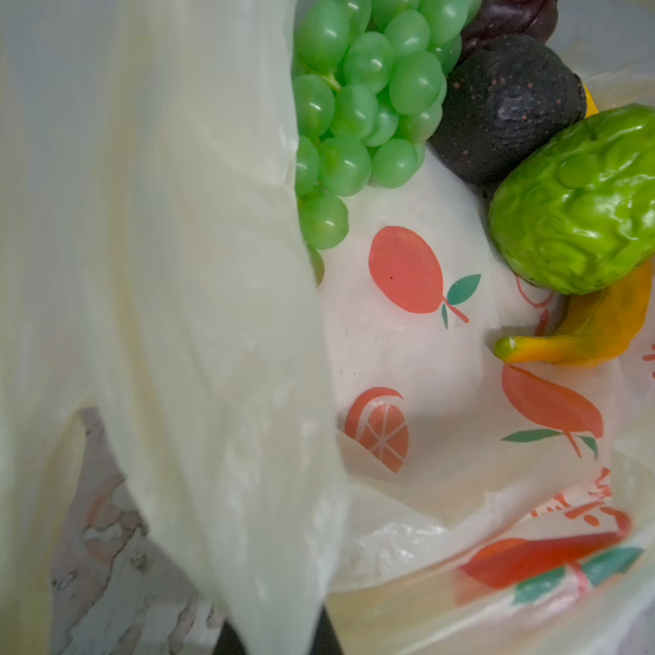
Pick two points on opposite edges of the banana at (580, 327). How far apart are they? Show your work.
True span ≈ 3.3 cm
Edge pixels: (569, 301), (597, 365)
Span in the image = sqrt((597 - 569)^2 + (365 - 301)^2) = 70 px
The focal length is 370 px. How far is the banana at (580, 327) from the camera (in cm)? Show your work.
Distance from the camera = focal length * true span / span in the image = 370 * 3.3 / 70 = 17.4 cm
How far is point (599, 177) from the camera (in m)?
0.139
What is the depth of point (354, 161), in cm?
13.4
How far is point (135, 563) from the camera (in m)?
0.111
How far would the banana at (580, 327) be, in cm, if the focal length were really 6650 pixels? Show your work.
Distance from the camera = focal length * true span / span in the image = 6650 * 3.3 / 70 = 313.5 cm
